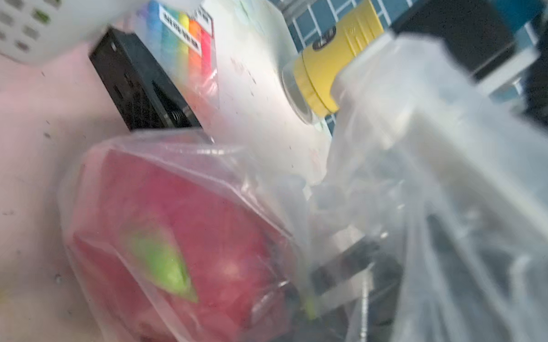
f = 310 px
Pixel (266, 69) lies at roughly 19.8 inches from the camera.
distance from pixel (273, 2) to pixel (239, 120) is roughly 18.4 inches
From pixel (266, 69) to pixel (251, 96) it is 4.2 inches.
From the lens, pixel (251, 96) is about 16.2 inches away.
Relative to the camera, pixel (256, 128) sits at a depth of 15.2 inches.
